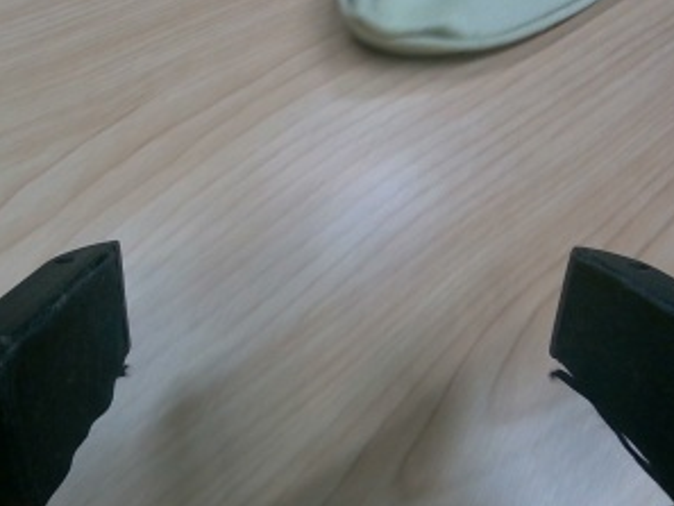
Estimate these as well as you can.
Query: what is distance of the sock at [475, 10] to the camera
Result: 183 millimeters
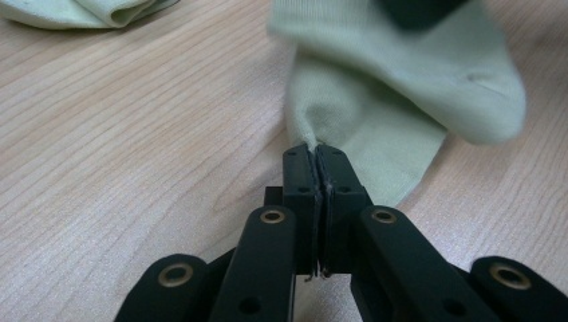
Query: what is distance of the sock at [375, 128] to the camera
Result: 109 millimeters
